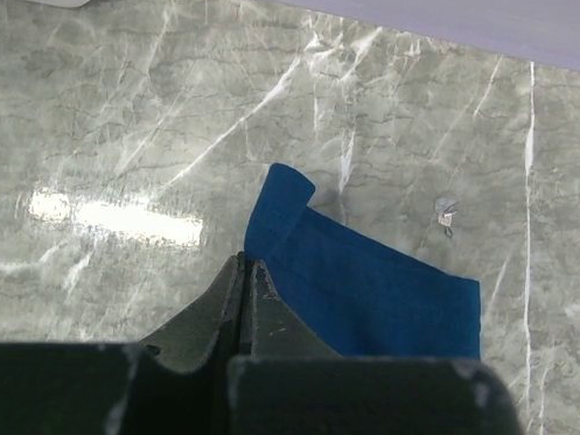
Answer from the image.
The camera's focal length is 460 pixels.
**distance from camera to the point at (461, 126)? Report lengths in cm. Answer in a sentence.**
The z-distance from the camera to the point at (461, 126) is 24.4 centimeters.

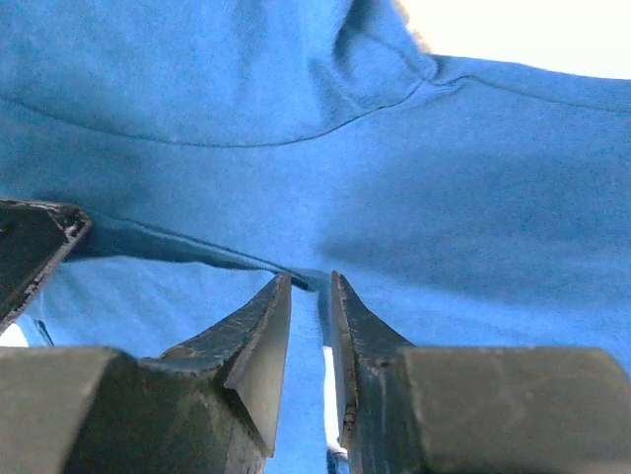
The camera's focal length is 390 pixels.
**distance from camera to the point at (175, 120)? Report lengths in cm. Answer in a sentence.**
The z-distance from the camera to the point at (175, 120) is 16.1 centimeters.

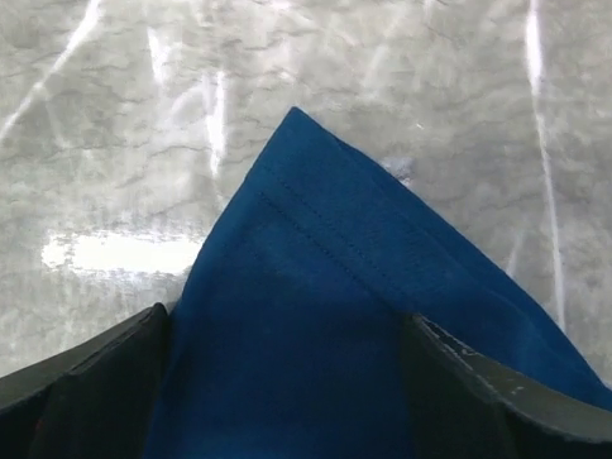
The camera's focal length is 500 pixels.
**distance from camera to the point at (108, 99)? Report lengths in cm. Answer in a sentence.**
The z-distance from the camera to the point at (108, 99) is 15.6 centimeters.

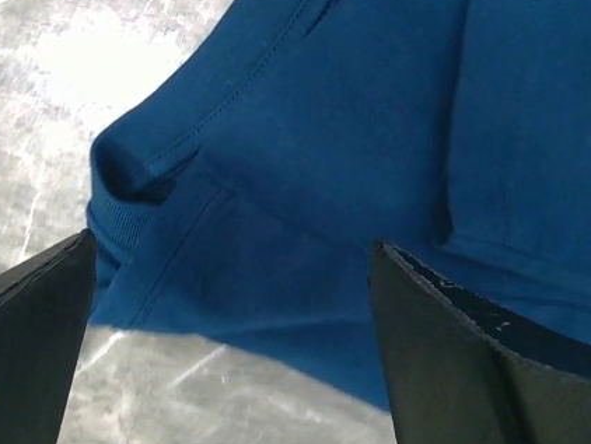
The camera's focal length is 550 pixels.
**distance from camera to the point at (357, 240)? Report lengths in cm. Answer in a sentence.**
The z-distance from the camera to the point at (357, 240) is 19.0 centimeters.

